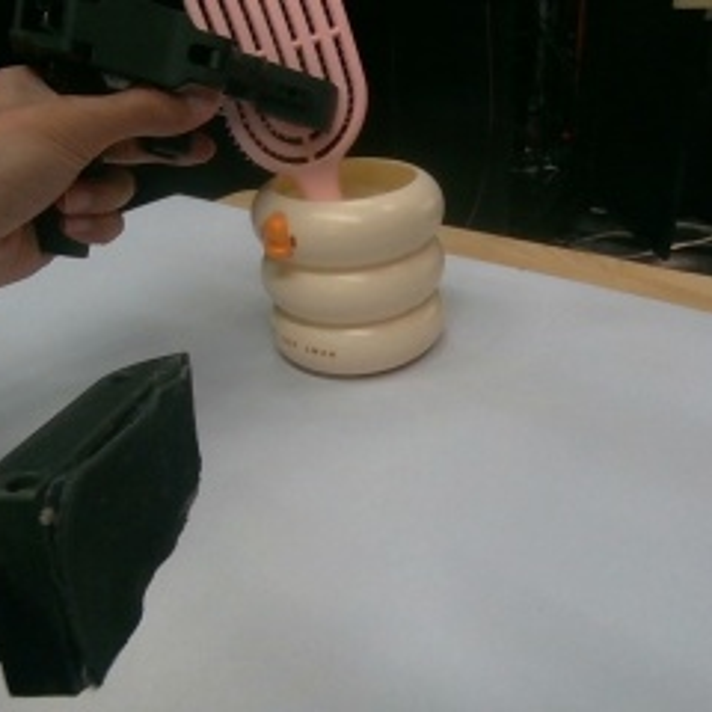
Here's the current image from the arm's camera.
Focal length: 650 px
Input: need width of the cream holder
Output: My estimate is 0.096 m.
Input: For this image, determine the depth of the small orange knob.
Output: Somewhere near 0.314 m.
